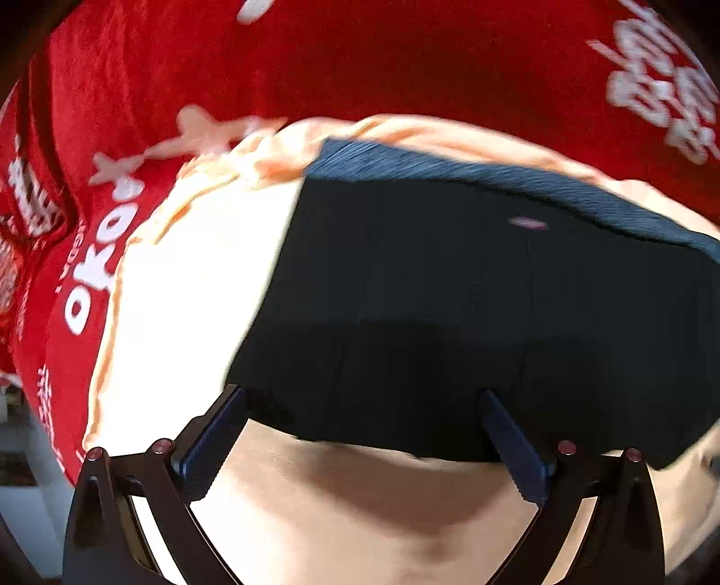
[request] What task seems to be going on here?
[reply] Folding or handling cloth
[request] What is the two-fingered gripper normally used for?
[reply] Grasping and moving objects
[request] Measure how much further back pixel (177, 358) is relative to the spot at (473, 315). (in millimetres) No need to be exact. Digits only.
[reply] 27
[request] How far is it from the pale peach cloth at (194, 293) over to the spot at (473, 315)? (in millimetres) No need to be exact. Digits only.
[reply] 189
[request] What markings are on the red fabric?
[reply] It has white lettering and pale star-like shapes printed on it.
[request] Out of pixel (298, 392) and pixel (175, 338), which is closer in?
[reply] pixel (298, 392)
